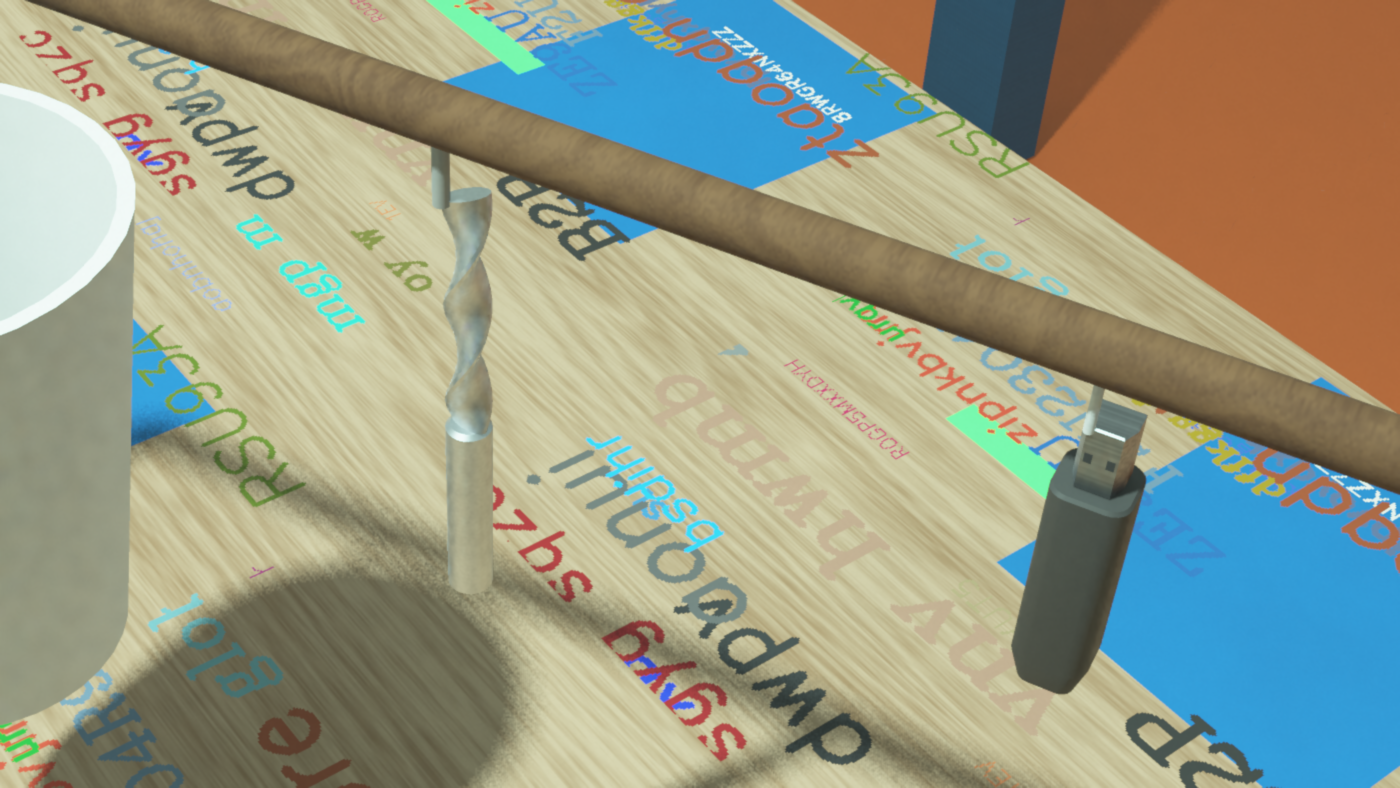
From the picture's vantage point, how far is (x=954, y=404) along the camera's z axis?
0.60 metres

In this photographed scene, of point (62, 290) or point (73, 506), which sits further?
point (73, 506)

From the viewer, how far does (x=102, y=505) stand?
1.250ft

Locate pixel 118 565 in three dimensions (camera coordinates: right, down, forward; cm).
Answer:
(-11.1, 3.3, 40.1)

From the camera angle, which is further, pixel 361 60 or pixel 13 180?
pixel 13 180

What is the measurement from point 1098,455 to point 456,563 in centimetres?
13.5

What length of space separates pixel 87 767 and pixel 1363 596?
32.6 centimetres

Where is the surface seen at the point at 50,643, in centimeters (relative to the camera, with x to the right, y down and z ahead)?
(-12.0, 4.6, 39.0)

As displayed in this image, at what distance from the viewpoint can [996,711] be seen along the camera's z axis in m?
0.52

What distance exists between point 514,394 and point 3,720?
0.727 ft

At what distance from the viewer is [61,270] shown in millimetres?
396

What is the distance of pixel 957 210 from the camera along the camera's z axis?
677mm

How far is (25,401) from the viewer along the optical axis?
1.127ft

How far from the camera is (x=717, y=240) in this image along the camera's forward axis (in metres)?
0.31

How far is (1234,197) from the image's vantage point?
1.98 m

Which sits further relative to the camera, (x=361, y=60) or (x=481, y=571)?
(x=481, y=571)

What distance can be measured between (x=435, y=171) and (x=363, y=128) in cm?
36.7

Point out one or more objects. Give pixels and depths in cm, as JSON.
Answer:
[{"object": "plug", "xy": [1080, 552], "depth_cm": 31.4}]
